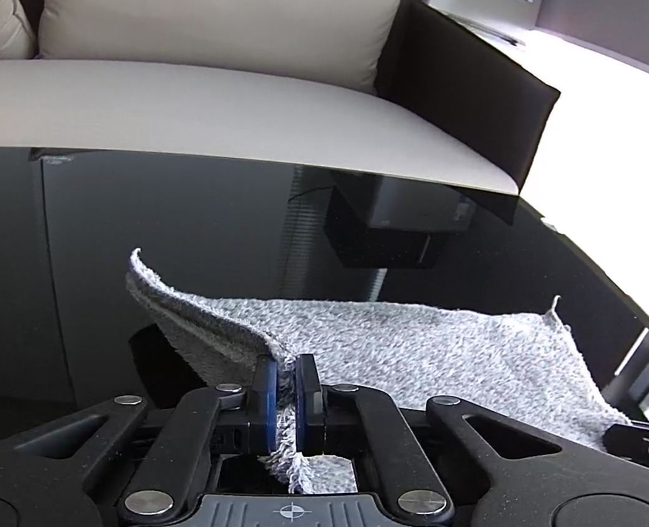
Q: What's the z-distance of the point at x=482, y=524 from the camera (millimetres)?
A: 56 mm.
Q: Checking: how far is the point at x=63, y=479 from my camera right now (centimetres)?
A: 6.0 cm.
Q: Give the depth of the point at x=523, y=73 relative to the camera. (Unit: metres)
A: 0.819 m.
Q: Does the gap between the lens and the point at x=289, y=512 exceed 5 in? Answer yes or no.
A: No.
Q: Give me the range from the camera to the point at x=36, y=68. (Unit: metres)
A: 0.762 m.
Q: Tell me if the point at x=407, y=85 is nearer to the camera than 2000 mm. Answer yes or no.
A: Yes.
